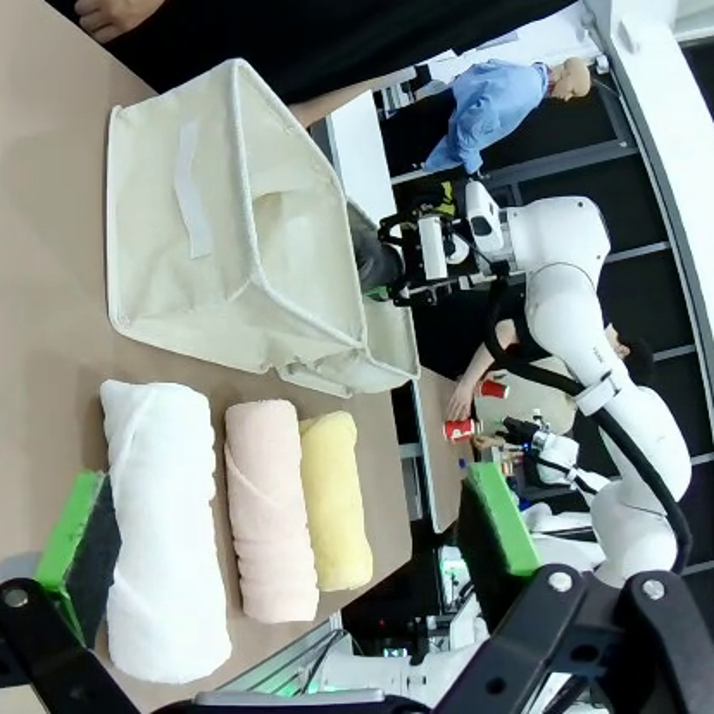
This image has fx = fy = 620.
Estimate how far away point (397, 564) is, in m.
1.05
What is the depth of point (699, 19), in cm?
345.1
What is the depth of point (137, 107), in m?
0.54
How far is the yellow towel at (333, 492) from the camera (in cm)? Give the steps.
True span ≈ 20.6 cm
Endpoints: (324, 416), (346, 589)
Span in pixels = √((346 − 324)² + (589 − 416)²) = 174 px
Depth = focal length × true span ÷ span in pixels = 620 × 20.6 ÷ 174 = 73.4 cm
